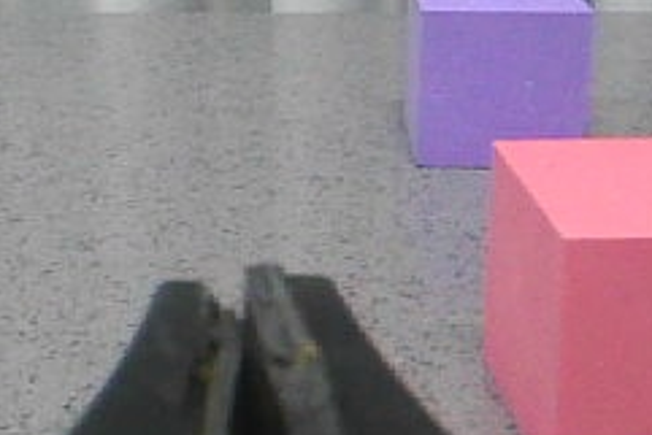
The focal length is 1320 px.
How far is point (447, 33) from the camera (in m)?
0.476
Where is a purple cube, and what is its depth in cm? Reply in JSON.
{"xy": [496, 41], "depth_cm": 47.5}
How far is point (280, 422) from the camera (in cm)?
8.8
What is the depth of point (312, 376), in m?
0.089
